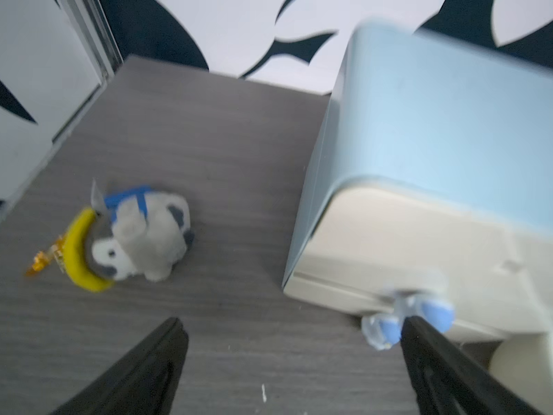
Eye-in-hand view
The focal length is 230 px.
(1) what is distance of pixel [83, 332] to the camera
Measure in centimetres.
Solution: ~18.2 centimetres
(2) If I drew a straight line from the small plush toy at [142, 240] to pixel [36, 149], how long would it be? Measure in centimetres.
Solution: ~27.9 centimetres
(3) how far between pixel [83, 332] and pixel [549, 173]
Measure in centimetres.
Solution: ~29.1 centimetres
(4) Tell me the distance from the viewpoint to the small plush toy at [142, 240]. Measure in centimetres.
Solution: ~16.8 centimetres
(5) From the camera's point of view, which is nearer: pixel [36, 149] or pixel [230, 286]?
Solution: pixel [230, 286]
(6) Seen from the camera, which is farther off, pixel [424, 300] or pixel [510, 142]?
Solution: pixel [424, 300]
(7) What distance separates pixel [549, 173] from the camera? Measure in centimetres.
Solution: ~9.1 centimetres
